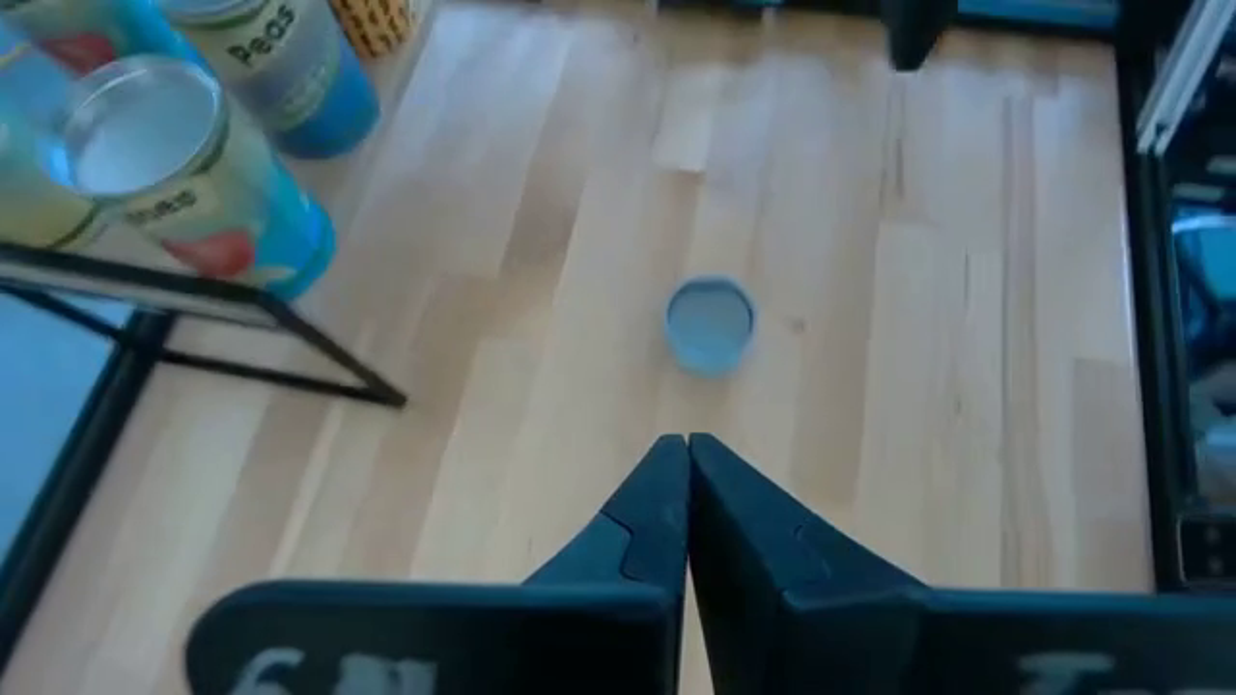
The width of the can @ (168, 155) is 0.06 metres.
